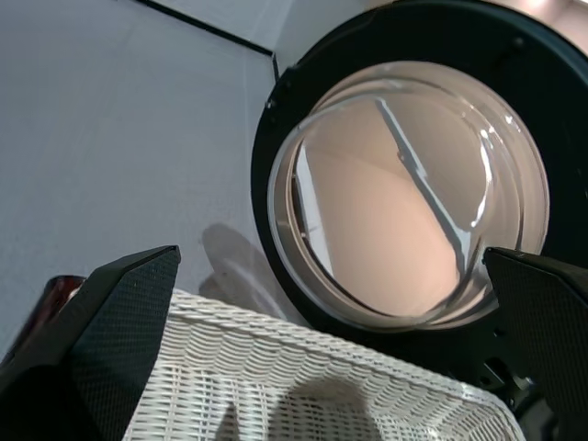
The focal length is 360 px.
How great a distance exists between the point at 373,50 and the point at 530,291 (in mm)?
322

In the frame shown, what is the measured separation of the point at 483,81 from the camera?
11.45 inches

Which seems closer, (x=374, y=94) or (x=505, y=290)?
(x=505, y=290)

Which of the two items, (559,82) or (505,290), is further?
(559,82)

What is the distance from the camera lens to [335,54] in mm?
381

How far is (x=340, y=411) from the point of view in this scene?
1.003 feet

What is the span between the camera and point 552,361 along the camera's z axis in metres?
0.08

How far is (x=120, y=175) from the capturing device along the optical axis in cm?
75.8

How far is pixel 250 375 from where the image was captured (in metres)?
0.28

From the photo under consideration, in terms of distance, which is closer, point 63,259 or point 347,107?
point 347,107

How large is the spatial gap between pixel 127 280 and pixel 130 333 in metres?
0.01

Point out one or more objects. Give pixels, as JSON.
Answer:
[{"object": "glass door", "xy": [405, 197]}]

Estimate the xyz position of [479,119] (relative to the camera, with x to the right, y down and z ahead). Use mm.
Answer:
(154, -84, 291)

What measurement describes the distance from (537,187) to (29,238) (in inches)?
27.14

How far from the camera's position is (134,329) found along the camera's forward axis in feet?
0.27

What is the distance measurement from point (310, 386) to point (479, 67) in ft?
0.97

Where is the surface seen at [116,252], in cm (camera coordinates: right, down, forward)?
(-30.8, 5.2, 63.2)

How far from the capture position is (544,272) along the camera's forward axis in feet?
0.28
